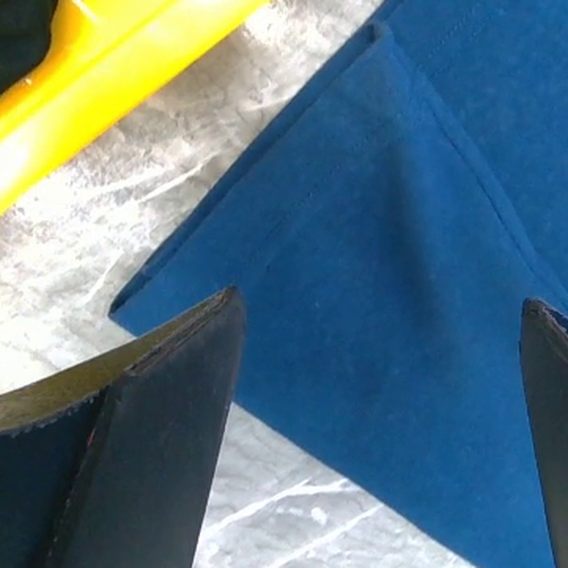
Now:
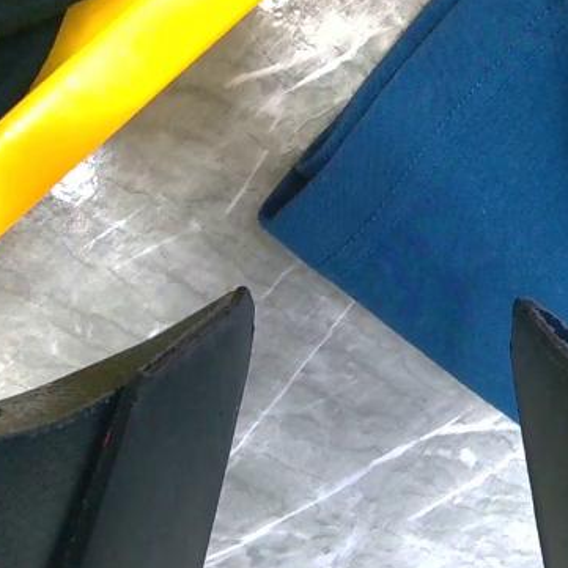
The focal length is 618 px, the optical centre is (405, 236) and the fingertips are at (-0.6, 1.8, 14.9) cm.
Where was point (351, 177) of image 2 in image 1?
[189, 276]
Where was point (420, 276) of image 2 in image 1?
[260, 359]
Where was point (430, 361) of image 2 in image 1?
[274, 431]
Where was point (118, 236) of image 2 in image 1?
out of view
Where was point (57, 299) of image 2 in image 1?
out of view
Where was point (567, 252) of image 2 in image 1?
[398, 340]
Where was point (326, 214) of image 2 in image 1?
[168, 307]
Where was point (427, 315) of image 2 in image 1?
[268, 392]
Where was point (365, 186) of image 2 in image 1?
[207, 281]
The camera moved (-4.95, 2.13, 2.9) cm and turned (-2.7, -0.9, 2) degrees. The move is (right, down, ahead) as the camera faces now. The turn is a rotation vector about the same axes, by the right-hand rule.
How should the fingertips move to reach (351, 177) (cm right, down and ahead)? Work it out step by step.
Same point in image 1: (189, 276)
Lens distortion: small
Corrected for the turn = (189, 276) rotated by (2.7, 0.9, -2) degrees = (201, 254)
Disparity in x = 201 − 351 = -150 px
Pixels from centre = 201 − 405 = -204 px
Depth = (focal length × move right − pixels from centre × move ahead) / disparity = (618 × (-4.95) − (-204) × 2.9) / (-150) = (-3059.1 − (-591.6)) / (-150) = -2467.5 / (-150) = 16.4 cm
Right of the camera = (x − centre x) × depth / focal length = (351 − 405) × 16.4 / 618 = -1.4 cm
Down from the camera = (y − centre y) × depth / focal length = (177 − 236) × 16.4 / 618 = -1.6 cm
From the fingertips = (right, down, depth) − fingertips = (-1.4, -1.6, 16.4) − (-0.6, 1.8, 14.9) = (-0.8, -3.4, 1.5) cm
Is that point where the fingertips would close? no
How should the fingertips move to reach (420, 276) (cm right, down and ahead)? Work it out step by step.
Same point in image 1: (260, 359)
Lens distortion: small
Corrected for the turn = (260, 359) rotated by (2.7, 0.9, -2) degrees = (275, 333)
Disparity in x = 275 − 420 = -145 px
Pixels from centre = 275 − 405 = -130 px
Depth = (focal length × move right − pixels from centre × move ahead) / disparity = (618 × (-4.95) − (-130) × 2.9) / (-145) = (-3059.1 − (-377)) / (-145) = -2682.1 / (-145) = 18.5 cm
Right of the camera = (x − centre x) × depth / focal length = (420 − 405) × 18.5 / 618 = 0.4 cm
Down from the camera = (y − centre y) × depth / focal length = (276 − 236) × 18.5 / 618 = 1.2 cm
From the fingertips = (right, down, depth) − fingertips = (0.4, 1.2, 18.5) − (-0.6, 1.8, 14.9) = (1.0, -0.6, 3.6) cm
Is that point where the fingertips would close? no
